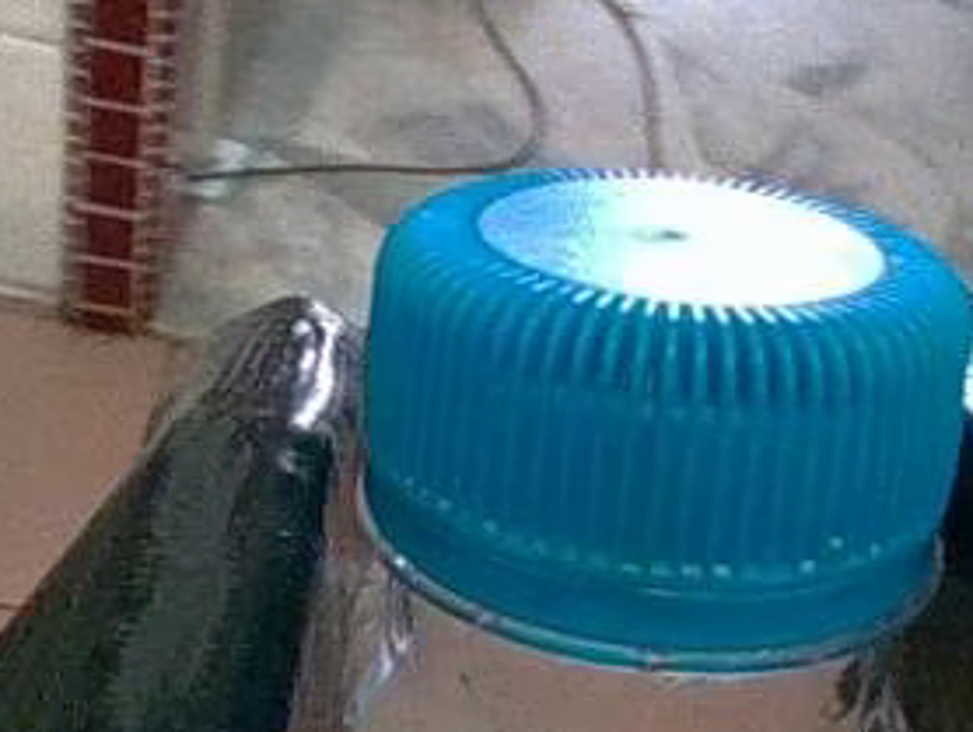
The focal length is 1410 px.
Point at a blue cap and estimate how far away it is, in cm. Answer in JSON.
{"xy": [666, 411], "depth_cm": 6.1}
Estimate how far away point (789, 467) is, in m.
0.061
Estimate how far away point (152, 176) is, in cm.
101.6
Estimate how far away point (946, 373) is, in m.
0.067
